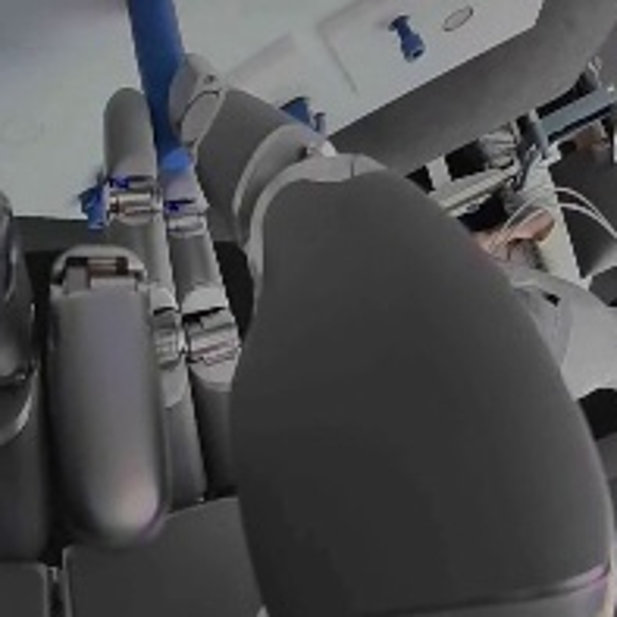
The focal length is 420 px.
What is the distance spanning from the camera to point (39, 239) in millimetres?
290

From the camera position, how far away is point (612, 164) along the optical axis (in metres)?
1.22

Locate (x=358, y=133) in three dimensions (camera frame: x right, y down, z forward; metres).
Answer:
(0.051, -0.137, 0.398)

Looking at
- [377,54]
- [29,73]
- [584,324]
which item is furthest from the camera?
[584,324]

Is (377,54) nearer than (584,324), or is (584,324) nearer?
(377,54)

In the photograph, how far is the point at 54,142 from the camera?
0.608 ft

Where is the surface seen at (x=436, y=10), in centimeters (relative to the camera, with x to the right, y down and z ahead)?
(7.8, -13.8, 21.5)

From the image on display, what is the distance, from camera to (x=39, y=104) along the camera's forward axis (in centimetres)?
15.4

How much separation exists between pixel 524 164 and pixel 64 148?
4.790 ft

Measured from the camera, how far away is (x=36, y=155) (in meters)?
0.19

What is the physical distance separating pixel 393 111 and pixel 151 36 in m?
0.31

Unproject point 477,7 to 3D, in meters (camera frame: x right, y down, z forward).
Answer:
(0.113, -0.153, 0.232)

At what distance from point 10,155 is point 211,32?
0.12m

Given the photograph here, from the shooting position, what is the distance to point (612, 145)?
47.68 inches

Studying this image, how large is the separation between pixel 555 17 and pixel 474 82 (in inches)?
4.14

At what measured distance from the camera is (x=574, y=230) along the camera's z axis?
4.189 feet

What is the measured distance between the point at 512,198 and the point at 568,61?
1.30 meters

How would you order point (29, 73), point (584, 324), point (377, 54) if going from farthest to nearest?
point (584, 324)
point (377, 54)
point (29, 73)

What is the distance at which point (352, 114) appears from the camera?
1.085ft

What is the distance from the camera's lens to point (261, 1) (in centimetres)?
16.3

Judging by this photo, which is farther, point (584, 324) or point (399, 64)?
point (584, 324)

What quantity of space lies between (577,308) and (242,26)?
404mm
